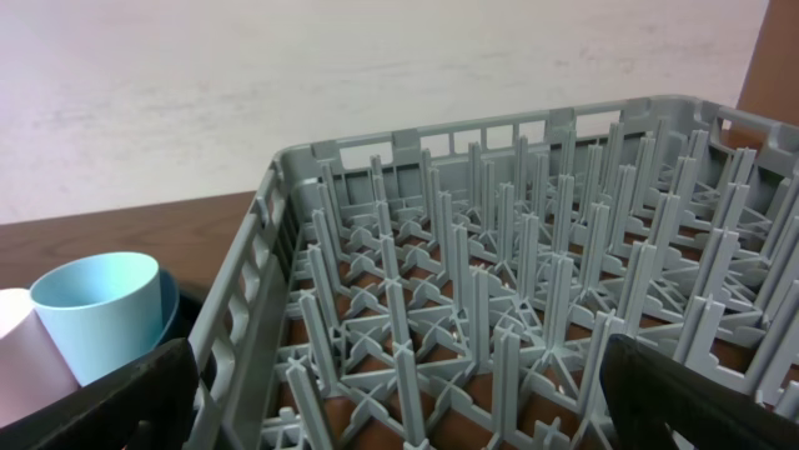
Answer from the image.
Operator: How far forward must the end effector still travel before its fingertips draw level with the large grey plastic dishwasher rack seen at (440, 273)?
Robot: Something like 25.3 cm.
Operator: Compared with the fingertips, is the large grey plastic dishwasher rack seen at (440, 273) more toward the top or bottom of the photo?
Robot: The large grey plastic dishwasher rack seen at (440, 273) is nearer the top of the photo than the fingertips.
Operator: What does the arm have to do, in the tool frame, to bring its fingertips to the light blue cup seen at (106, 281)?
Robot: Shift 22.4 cm to the left, 9.8 cm down and 18.9 cm forward.
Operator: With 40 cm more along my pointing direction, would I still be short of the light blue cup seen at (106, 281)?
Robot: no
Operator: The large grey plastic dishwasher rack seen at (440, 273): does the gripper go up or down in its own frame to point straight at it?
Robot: Go down.
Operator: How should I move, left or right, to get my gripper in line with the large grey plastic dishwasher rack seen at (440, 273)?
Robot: Hmm, right.
